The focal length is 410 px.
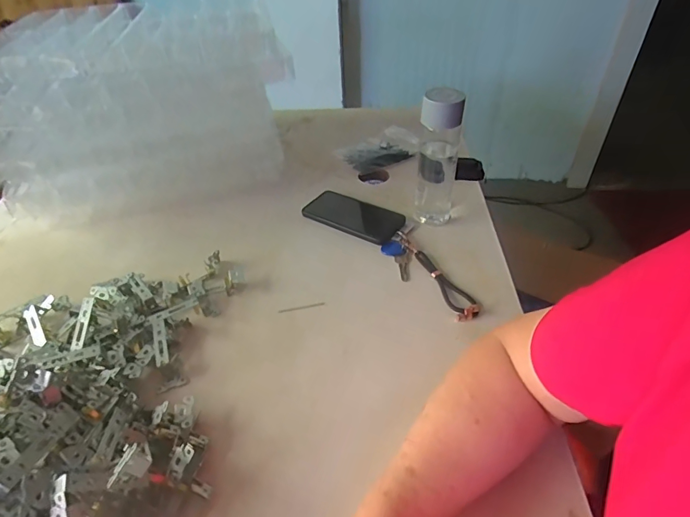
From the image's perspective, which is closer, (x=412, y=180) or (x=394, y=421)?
(x=394, y=421)

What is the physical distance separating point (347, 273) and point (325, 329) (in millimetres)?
106

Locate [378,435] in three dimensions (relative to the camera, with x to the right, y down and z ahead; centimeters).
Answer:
(3.4, 17.9, 41.5)

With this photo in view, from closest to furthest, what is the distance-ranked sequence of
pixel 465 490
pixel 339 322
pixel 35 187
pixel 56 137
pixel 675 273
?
pixel 675 273 < pixel 465 490 < pixel 339 322 < pixel 56 137 < pixel 35 187

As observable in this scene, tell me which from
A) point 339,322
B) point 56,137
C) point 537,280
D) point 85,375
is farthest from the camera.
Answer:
point 537,280

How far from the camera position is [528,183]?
227.6cm

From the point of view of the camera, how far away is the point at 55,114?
0.547m

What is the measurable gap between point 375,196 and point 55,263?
52.9 centimetres

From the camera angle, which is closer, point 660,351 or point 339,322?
point 660,351

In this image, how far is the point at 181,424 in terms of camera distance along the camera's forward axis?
0.407 metres

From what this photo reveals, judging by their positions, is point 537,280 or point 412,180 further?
point 537,280

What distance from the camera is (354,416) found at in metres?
0.429

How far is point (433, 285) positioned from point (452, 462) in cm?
26.8

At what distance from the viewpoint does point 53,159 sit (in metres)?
0.586

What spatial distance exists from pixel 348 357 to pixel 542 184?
2.195 metres

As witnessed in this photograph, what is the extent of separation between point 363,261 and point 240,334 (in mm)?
207

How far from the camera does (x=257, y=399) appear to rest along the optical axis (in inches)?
17.47

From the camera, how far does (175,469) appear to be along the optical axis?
0.371 metres

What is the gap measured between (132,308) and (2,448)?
0.208m

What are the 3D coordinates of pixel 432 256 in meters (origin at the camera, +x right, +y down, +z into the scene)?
(0.129, -0.004, 0.606)

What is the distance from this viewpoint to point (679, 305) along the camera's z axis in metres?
0.223

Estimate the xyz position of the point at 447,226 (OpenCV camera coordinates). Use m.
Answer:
(0.165, -0.051, 0.662)

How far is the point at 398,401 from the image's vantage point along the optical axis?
435mm
